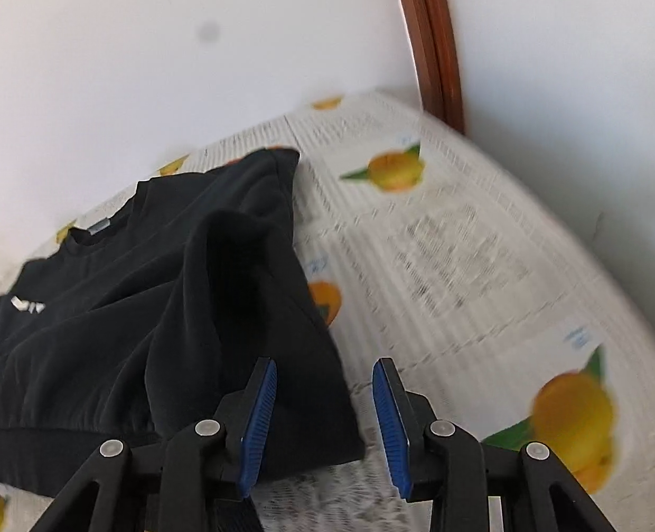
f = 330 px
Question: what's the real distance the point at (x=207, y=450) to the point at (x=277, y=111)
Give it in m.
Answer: Around 0.489 meters.

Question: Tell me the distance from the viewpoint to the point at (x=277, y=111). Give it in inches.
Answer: I'd estimate 18.1 inches.

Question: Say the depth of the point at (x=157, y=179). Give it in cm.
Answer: That's 35.8 centimeters.

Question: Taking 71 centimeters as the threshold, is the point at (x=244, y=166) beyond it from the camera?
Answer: No

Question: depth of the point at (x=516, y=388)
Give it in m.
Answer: That's 0.140 meters.

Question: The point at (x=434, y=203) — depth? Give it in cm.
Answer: It's roughly 24.7 centimeters from the lens.

